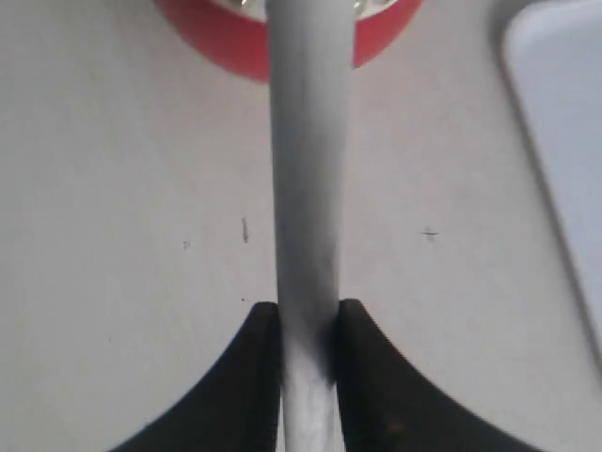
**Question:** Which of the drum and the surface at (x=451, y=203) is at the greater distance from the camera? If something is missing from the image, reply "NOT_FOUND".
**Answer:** surface at (x=451, y=203)

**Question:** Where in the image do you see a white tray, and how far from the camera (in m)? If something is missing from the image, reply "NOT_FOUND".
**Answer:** (x=564, y=113), 0.282 metres

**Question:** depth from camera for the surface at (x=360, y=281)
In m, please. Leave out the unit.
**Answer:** 0.258

